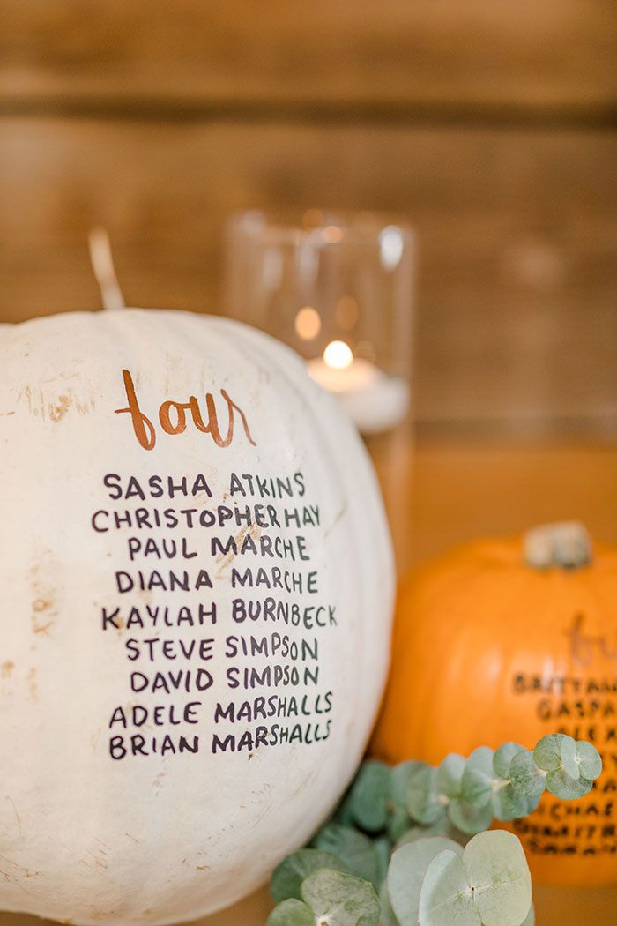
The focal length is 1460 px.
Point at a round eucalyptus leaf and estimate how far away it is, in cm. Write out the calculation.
Position in the image: (300, 871)
Opposite edges: (270, 889), (332, 855)
Size in the image = √((332 - 270)² + (889 - 855)²) = 71 px
True size ≈ 2.7 cm
Distance from the camera = focal length × true size / size in the image = 1460 × 2.7 / 71 = 55.5 cm
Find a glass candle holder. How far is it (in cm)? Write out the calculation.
Position in the image: (331, 302)
Opposite edges: (257, 211), (409, 400)
Size in the image = √((409 - 257)² + (400 - 211)²) = 243 px
True size ≈ 13.2 cm
Distance from the camera = focal length × true size / size in the image = 1460 × 13.2 / 243 = 79.3 cm
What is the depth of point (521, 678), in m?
0.586
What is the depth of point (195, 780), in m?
0.536
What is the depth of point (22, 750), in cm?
52.5
